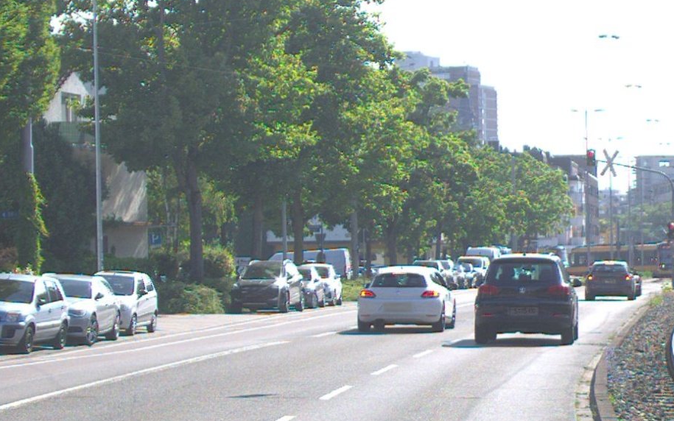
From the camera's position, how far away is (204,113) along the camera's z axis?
262 feet

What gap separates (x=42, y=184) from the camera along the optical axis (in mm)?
77432

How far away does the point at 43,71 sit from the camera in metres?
66.5

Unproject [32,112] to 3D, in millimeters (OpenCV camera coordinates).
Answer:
(-7979, -2570, 66683)

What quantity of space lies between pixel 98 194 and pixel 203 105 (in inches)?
182

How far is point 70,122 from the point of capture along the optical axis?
7929cm

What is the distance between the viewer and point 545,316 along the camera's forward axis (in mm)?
44707

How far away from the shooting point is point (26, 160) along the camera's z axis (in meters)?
77.3

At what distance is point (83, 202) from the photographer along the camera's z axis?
254ft

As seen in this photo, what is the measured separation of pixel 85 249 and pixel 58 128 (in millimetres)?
3822

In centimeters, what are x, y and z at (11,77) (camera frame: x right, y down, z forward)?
(-728, -294, 5683)

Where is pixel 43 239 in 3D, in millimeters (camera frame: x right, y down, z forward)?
(-7831, 779, 67792)

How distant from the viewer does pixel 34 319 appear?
1976 inches

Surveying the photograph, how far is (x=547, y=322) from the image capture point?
1763 inches
